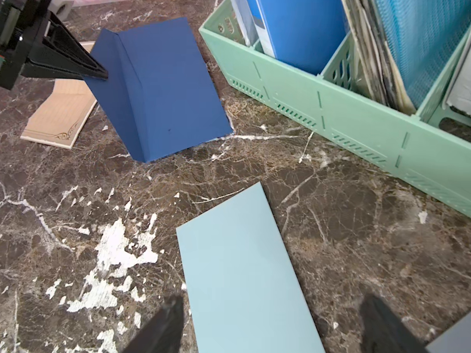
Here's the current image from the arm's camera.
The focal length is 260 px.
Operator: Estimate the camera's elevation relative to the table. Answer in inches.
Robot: 10.5 in.
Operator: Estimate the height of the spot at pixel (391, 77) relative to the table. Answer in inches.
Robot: 3.7 in.
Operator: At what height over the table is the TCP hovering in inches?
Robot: 6.4 in.
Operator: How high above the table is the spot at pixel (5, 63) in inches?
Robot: 5.9 in.
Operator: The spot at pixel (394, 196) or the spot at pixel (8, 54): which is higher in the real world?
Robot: The spot at pixel (8, 54).
